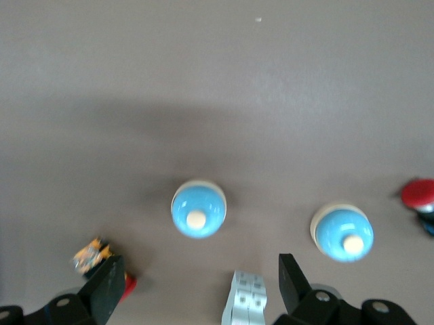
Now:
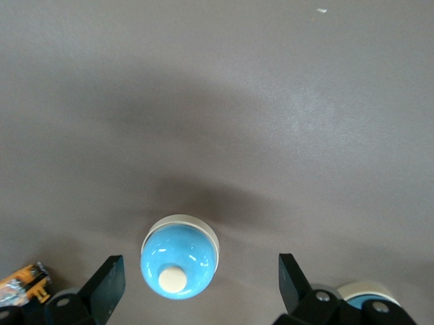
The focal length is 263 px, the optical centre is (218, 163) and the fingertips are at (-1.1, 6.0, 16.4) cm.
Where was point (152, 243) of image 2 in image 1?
[177, 202]
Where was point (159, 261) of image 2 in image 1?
[184, 212]
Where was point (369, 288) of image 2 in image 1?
[337, 203]
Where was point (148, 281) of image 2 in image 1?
[178, 227]
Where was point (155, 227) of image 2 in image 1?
[178, 191]
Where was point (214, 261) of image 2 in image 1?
[223, 207]
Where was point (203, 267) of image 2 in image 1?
[215, 211]
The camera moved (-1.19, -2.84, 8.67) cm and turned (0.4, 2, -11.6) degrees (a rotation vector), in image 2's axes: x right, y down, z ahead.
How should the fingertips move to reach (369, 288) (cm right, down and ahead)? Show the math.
Match in image 1: (337, 203)
Lens distortion: small
Without the rotation = (337, 203) rotated by (-0.4, -2, 11.6) degrees = (316, 226)
Disparity in y = 226 - 288 = -62 px
Pixels from centre = 226 - 163 = 63 px
Depth = (focal length · move down - pixels from centre · move ahead) / disparity = (263 · (-2.84) - 63 · 8.67) / (-62) = (-746.92 - 546.21) / (-62) = -1293.13 / (-62) = 20.9 cm
Right of the camera ≈ 12.2 cm
Down from the camera ≈ 10.0 cm
From the fingertips = (right, down, depth) - fingertips = (12.2, 10.0, 20.9) - (-1.1, 6.0, 16.4) = (13.3, 4.0, 4.5) cm
Between the fingers? no
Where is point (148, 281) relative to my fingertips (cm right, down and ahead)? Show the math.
Match in image 1: (178, 227)
Lens distortion: small
Without the rotation = (178, 227) rotated by (-0.4, -2, 11.6) degrees = (156, 219)
Disparity in y = 219 - 281 = -62 px
Pixels from centre = 219 - 163 = 56 px
Depth = (focal length · move down - pixels from centre · move ahead) / disparity = (263 · (-2.84) - 56 · 8.67) / (-62) = (-746.92 - 485.52) / (-62) = -1232.44 / (-62) = 19.9 cm
Right of the camera = (x - centre x) · depth / focal length = (148 - 218) · 19.9 / 263 = -5.3 cm
Down from the camera = (y - centre y) · depth / focal length = (281 - 163) · 19.9 / 263 = 8.9 cm
From the fingertips = (right, down, depth) - fingertips = (-5.3, 8.9, 19.9) - (-1.1, 6.0, 16.4) = (-4.2, 2.9, 3.5) cm
Between the fingers? no
